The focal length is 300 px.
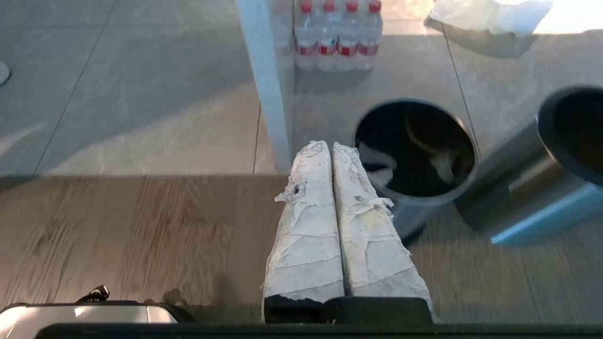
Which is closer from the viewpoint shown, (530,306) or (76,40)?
(530,306)

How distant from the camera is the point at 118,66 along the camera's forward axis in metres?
1.003

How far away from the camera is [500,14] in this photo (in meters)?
0.937

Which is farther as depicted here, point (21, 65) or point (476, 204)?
point (21, 65)

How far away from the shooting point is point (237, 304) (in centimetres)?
66.5

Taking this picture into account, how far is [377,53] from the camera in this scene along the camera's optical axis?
1.010 metres

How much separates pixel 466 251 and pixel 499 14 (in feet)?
2.461

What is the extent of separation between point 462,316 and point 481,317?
1.64 inches

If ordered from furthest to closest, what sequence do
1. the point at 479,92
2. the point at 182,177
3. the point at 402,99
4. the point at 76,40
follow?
the point at 76,40 → the point at 479,92 → the point at 182,177 → the point at 402,99

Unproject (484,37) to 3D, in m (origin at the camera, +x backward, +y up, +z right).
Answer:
(-1.031, 0.458, 0.619)

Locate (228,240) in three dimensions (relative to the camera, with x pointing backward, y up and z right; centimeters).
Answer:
(-72.9, -16.6, -17.7)

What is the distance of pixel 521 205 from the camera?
1.936 feet

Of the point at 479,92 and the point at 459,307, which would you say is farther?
the point at 479,92

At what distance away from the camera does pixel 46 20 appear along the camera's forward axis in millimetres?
1127

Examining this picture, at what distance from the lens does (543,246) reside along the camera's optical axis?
71.2 cm

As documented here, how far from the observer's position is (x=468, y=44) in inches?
40.02

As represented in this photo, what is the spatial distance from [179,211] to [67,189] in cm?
32.0

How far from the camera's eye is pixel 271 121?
623 millimetres

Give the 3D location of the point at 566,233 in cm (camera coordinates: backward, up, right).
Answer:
(-72.5, -14.9, 63.2)

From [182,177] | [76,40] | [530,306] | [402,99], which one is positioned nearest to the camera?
[402,99]

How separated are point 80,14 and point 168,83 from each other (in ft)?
1.787

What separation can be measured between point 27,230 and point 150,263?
0.336 metres

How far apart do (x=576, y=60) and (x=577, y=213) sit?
737 millimetres
